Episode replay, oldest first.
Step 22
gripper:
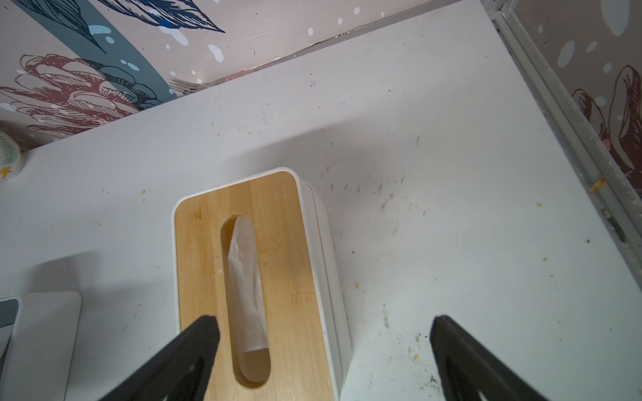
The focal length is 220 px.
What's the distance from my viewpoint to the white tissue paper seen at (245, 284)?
around 18.3 cm

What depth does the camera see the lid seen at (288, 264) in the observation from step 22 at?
around 17.1 cm

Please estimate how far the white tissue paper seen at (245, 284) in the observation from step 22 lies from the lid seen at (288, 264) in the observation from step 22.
around 4.2 cm

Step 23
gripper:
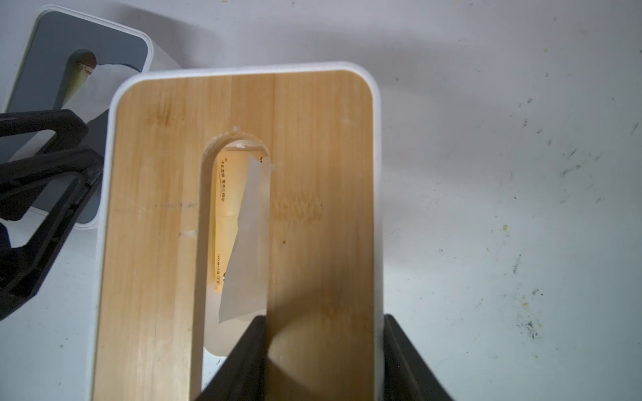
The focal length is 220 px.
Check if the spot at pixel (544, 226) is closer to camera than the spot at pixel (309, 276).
no

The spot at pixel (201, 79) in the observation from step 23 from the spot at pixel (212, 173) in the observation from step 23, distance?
around 4.0 cm

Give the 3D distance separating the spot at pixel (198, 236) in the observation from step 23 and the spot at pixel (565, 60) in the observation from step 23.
around 40.4 cm

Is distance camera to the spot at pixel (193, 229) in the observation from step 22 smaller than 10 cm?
no

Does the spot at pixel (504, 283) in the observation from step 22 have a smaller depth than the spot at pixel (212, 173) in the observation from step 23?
no

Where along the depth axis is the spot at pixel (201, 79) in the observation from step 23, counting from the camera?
around 10.0 cm

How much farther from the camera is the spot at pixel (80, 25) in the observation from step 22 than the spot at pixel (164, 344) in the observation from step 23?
24.8 cm

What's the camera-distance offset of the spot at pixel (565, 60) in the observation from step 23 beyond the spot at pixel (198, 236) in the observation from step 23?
around 16.1 cm

